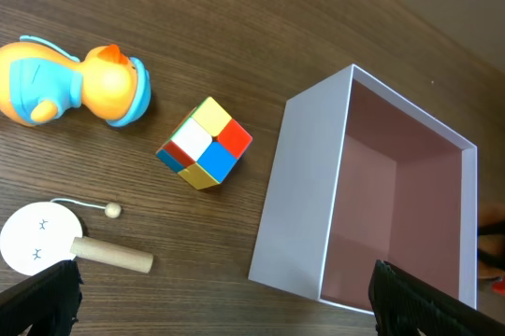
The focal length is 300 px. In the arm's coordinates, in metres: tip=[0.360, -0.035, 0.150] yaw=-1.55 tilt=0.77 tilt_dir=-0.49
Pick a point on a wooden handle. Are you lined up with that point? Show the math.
Wooden handle: pixel (91, 248)
Where the gripper would land, going straight down: (137, 247)
Offset right in the picture ≈ -0.033 m
Offset up in the picture ≈ 0.000 m
Picture right, in the arm's axes = (cos(yaw), sin(yaw)) = (cos(-1.55), sin(-1.55)) = (0.021, -1.000)
Picture up, in the arm's axes = (-sin(yaw), cos(yaw)) = (1.000, 0.021)
Move = offset right × picture right + offset up × picture up = -0.033 × (0.021, -1.000) + 0.000 × (1.000, 0.021) = (-0.001, 0.033) m
Goal = tip + move = (0.360, -0.035) + (-0.001, 0.033) = (0.359, -0.002) m
Distance to move = √((-0.001)² + 0.033²) = 0.033 m
Lined up (within 0.02 m)? 0.033 ≥ 0.02, so no
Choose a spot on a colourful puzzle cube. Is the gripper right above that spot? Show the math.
Colourful puzzle cube: pixel (201, 152)
Where the gripper would land, going straight down: (137, 247)
Offset right in the picture ≈ 0.035 m
Offset up in the picture ≈ 0.071 m
Picture right, in the arm's axes = (cos(yaw), sin(yaw)) = (cos(-1.55), sin(-1.55)) = (0.021, -1.000)
Picture up, in the arm's axes = (-sin(yaw), cos(yaw)) = (1.000, 0.021)
Move = offset right × picture right + offset up × picture up = 0.035 × (0.021, -1.000) + 0.071 × (1.000, 0.021) = (0.072, -0.034) m
Goal = tip + move = (0.360, -0.035) + (0.072, -0.034) = (0.432, -0.069) m
Distance to move = √(0.072² + (-0.034)²) = 0.080 m
Lined up (within 0.02 m)? 0.080 ≥ 0.02, so no
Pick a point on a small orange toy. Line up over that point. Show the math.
Small orange toy: pixel (39, 83)
Where the gripper would land, going straight down: (137, 247)
Offset right in the picture ≈ -0.073 m
Offset up in the picture ≈ 0.102 m
Picture right, in the arm's axes = (cos(yaw), sin(yaw)) = (cos(-1.55), sin(-1.55)) = (0.021, -1.000)
Picture up, in the arm's axes = (-sin(yaw), cos(yaw)) = (1.000, 0.021)
Move = offset right × picture right + offset up × picture up = -0.073 × (0.021, -1.000) + 0.102 × (1.000, 0.021) = (0.100, 0.075) m
Goal = tip + move = (0.360, -0.035) + (0.100, 0.075) = (0.460, 0.040) m
Distance to move = √(0.100² + 0.075²) = 0.125 m
Lined up before moving (within 0.02 m)? 0.125 ≥ 0.02, so no
